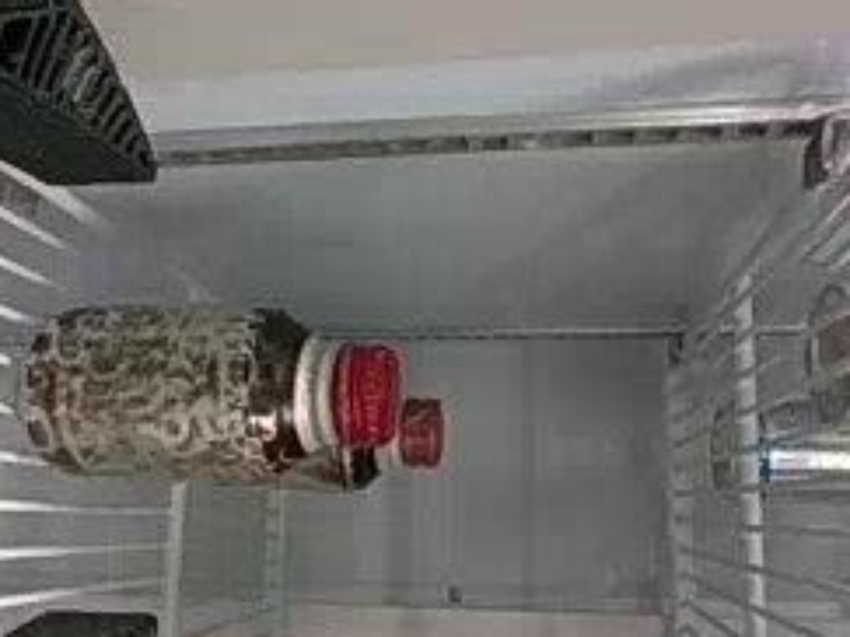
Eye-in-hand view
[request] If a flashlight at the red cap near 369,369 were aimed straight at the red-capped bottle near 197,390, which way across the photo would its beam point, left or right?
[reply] left
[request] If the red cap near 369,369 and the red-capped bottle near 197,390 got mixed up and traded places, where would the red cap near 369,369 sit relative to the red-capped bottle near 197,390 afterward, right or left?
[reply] left
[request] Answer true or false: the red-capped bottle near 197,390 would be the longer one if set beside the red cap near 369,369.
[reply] true
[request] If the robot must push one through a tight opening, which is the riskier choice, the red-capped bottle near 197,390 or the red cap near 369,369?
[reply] the red-capped bottle
